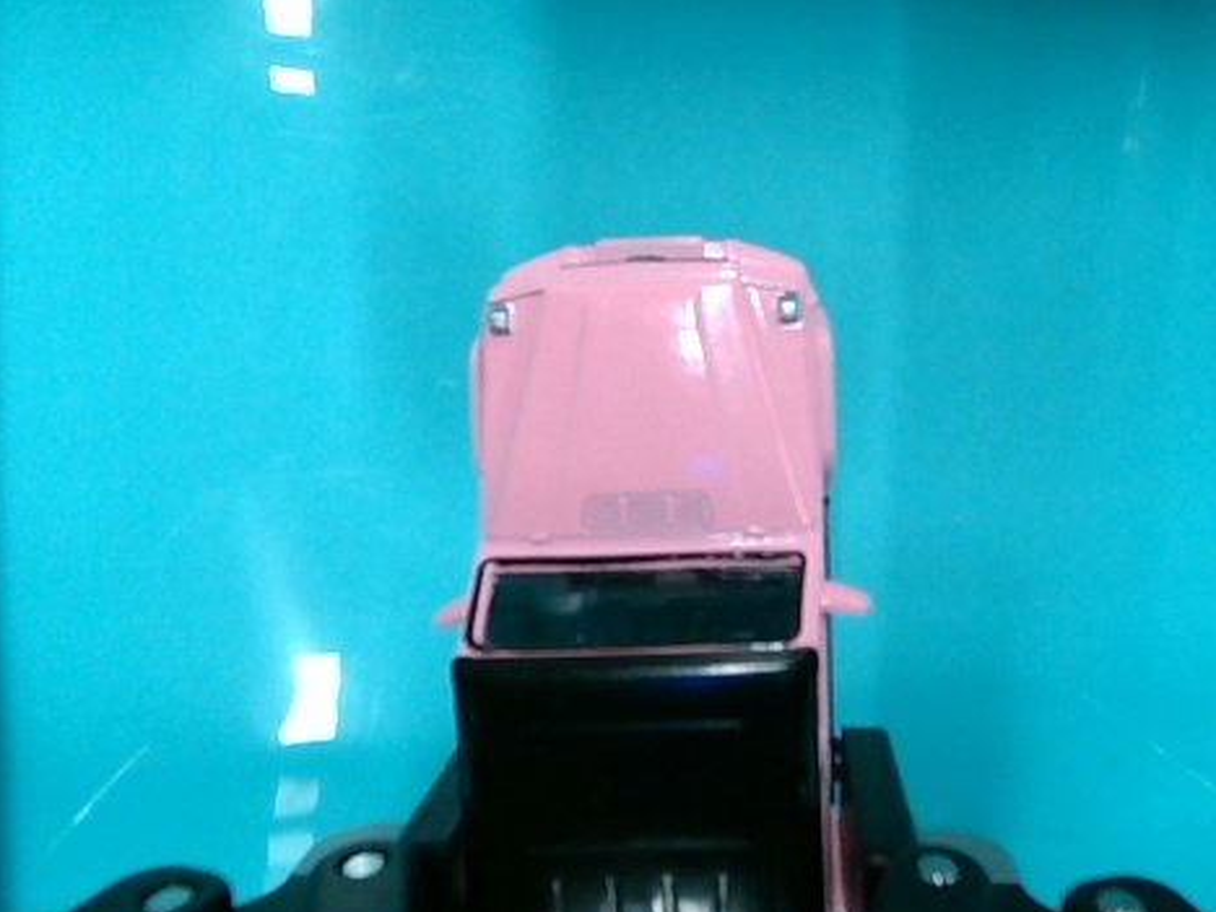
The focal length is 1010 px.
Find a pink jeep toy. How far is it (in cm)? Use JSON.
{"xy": [643, 669], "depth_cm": 12.5}
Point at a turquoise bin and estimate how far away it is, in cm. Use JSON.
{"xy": [1144, 107], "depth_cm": 24.4}
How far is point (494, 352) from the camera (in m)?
0.144
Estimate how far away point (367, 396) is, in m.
0.214
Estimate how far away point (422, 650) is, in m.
0.222
